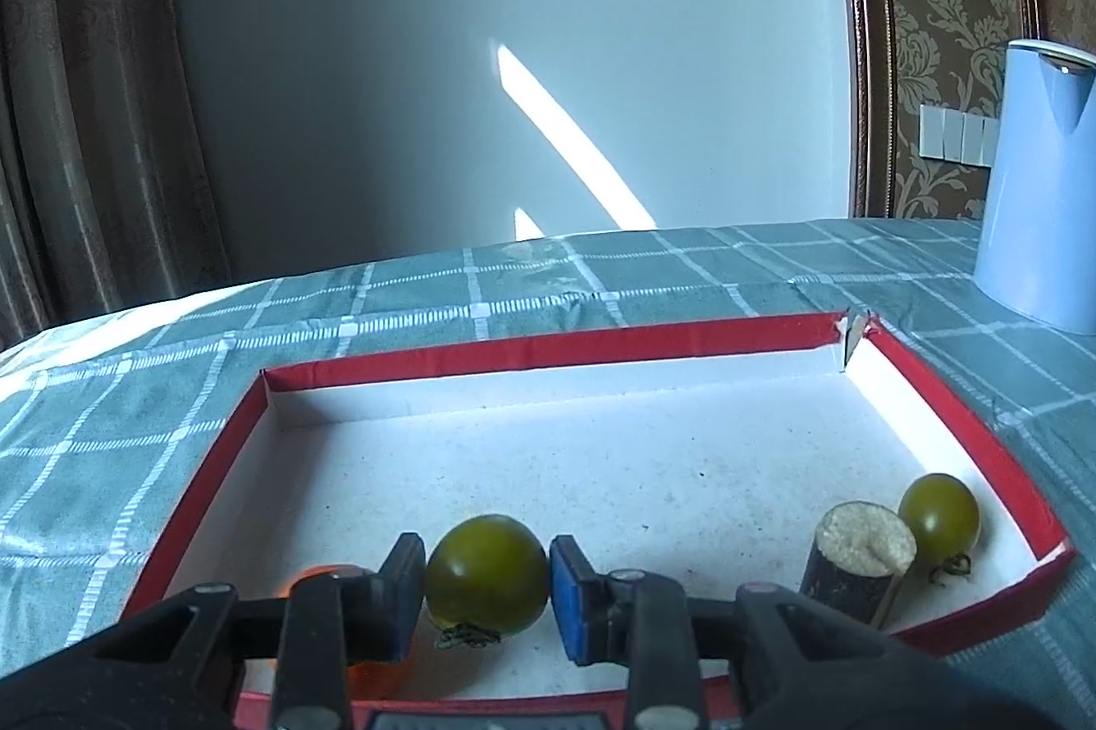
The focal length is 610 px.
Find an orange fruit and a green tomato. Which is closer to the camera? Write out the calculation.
Orange fruit: pixel (380, 679), depth ~ 16.0 cm
Green tomato: pixel (486, 576), depth ~ 13.6 cm
Comparison: 13.6 < 16.0
Closer to the camera: green tomato
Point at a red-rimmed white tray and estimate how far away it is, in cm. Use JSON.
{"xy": [573, 355], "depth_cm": 29.6}
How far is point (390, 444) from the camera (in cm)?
28.5
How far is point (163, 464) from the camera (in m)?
0.291
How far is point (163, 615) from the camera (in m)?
0.081
